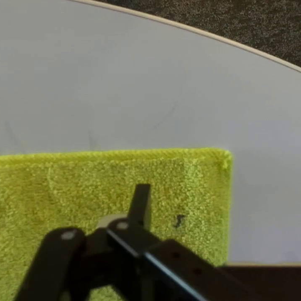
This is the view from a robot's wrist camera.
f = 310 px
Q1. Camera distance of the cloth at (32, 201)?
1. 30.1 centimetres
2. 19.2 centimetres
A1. 2

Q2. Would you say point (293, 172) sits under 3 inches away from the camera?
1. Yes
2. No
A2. 2

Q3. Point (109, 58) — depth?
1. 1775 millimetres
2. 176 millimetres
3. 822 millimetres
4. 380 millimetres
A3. 2

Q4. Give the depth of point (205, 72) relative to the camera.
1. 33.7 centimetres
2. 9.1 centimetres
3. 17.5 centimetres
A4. 3

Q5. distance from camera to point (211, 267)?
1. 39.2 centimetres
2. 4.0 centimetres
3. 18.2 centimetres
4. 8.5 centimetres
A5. 4

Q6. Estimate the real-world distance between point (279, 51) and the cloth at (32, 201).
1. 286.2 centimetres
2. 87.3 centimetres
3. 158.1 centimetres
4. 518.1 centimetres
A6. 2

